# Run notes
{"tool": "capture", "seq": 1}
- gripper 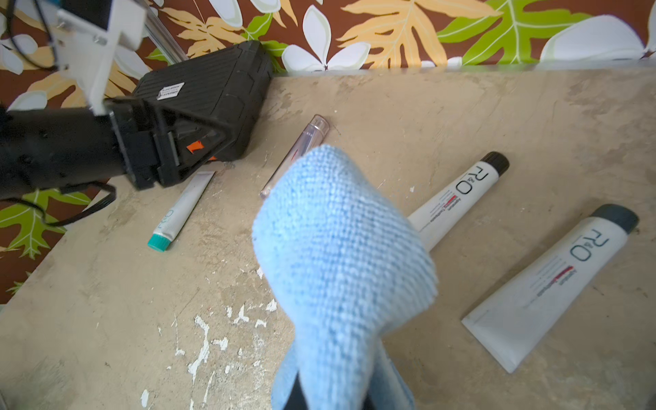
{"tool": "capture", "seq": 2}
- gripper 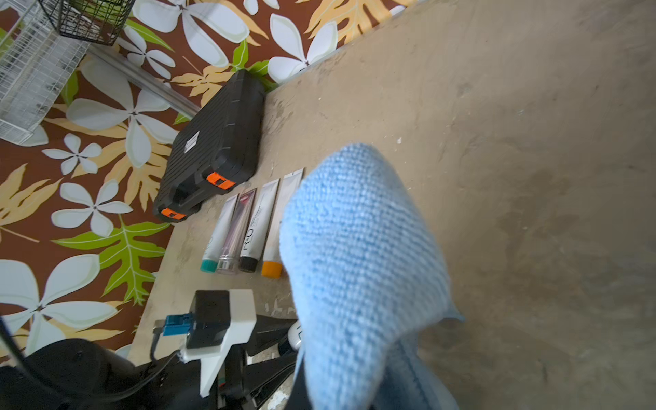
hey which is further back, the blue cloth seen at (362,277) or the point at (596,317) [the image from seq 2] point at (596,317)
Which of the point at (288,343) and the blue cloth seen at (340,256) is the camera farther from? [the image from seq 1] point at (288,343)
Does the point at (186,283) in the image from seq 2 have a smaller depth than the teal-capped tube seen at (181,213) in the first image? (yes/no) no
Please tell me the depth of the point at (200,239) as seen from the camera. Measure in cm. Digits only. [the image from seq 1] 38.4
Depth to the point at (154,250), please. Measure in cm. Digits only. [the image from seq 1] 40.7
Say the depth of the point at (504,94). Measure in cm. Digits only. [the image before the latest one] 33.9
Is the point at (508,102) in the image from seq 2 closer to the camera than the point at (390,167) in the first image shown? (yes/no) yes
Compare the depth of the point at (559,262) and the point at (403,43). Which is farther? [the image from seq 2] point at (403,43)
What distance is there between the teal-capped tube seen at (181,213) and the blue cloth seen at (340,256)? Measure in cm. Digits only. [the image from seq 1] 43.4
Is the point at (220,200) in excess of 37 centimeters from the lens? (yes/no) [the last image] yes
